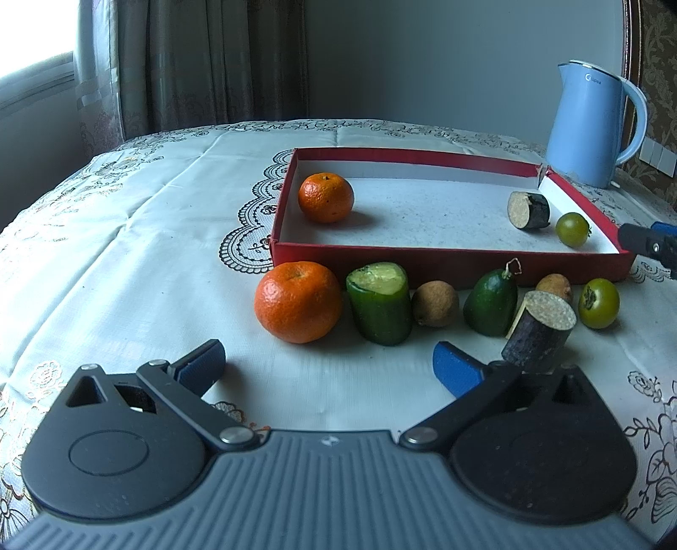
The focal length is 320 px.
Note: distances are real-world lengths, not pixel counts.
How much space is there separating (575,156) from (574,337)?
1.489 feet

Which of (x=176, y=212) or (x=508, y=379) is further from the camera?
(x=176, y=212)

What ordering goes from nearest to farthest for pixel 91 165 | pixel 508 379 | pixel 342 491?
pixel 342 491 < pixel 508 379 < pixel 91 165

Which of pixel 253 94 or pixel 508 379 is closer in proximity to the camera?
pixel 508 379

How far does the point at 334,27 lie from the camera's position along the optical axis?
38.45 inches

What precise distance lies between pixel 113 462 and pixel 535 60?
51.69 inches

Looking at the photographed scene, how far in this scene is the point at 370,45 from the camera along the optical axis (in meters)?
0.980

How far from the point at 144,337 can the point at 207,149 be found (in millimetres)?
371

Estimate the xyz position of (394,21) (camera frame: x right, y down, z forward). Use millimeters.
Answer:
(236, -924, 895)

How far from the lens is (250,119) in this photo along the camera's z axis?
0.928 meters

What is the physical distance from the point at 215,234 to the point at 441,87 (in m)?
1.105

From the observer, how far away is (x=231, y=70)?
782mm

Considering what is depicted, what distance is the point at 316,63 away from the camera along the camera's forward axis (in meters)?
1.091

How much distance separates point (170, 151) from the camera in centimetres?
44.2

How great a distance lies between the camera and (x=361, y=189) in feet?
0.993

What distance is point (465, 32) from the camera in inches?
32.42

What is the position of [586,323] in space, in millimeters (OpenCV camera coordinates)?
(171, 36, 159)

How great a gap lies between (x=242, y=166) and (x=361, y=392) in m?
0.319

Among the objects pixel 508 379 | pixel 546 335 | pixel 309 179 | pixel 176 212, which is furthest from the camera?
pixel 176 212

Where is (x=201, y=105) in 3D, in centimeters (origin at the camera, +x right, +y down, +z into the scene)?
(-36.1, -45.5, 73.9)

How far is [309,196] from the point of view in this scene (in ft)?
0.769

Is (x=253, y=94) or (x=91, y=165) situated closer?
(x=91, y=165)

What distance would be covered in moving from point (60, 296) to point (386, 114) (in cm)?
121.3
